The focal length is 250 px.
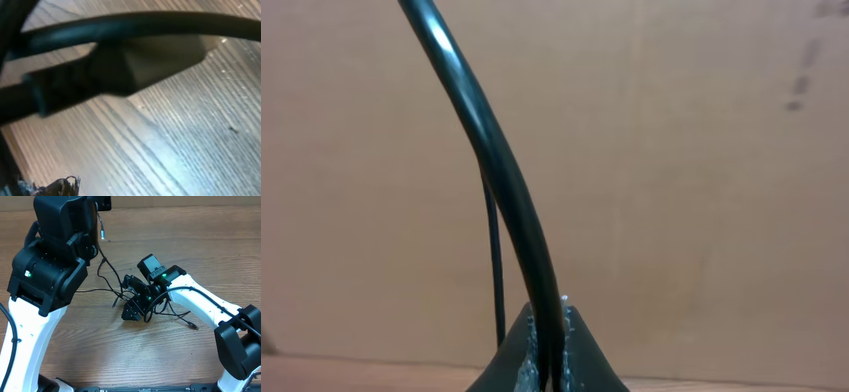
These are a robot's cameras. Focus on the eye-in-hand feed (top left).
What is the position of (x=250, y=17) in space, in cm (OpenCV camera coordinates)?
(7.2, -4.9, 14.0)

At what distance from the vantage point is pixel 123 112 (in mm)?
212

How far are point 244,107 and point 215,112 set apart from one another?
0.020 m

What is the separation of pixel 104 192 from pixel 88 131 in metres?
0.058

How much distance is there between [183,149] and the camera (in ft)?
0.580

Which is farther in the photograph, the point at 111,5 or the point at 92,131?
the point at 92,131

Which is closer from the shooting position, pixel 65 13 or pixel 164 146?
pixel 164 146

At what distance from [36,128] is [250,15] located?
249 millimetres

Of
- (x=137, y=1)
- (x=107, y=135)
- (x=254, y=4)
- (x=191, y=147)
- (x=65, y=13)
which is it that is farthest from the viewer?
(x=65, y=13)

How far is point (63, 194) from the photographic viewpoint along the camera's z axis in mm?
88

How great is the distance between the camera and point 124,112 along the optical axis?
211 mm

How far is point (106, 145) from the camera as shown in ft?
0.745

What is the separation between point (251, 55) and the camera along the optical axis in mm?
141

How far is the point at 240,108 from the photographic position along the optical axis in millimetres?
148

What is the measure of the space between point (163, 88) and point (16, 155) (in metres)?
0.233

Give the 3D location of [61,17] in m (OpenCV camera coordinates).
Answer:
(-0.066, -0.079, 0.255)

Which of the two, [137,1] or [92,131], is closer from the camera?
[137,1]

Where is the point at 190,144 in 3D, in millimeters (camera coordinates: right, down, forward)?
(43, 34, 173)

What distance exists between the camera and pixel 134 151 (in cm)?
20.7

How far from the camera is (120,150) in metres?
0.217

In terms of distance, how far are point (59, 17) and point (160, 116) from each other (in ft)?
0.481

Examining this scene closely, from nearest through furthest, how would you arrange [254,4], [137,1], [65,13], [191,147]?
[254,4]
[191,147]
[137,1]
[65,13]

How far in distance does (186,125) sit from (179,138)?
1.3cm
